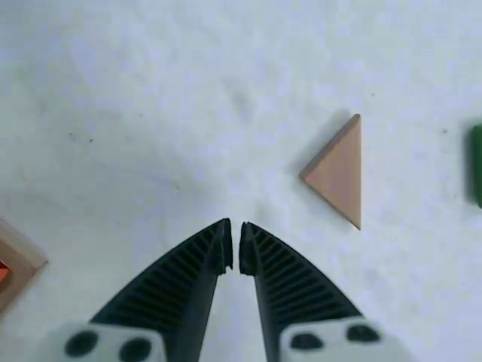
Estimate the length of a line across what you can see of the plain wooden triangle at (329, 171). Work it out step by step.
Actual span ≈ 2.4 cm
Edges: (301, 171), (361, 171)
Apparent span = 361 - 301 = 60 px
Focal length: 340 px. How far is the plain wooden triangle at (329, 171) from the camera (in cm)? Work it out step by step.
Depth = focal length × actual span / apparent span = 340 × 2.4 / 60 = 13.6 cm
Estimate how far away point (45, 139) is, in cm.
14.9
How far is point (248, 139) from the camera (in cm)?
14.4
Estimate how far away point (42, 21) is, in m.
0.14
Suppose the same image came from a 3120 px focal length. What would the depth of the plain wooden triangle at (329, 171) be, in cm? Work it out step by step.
Depth = focal length × actual span / apparent span = 3120 × 2.4 / 60 = 124.8 cm
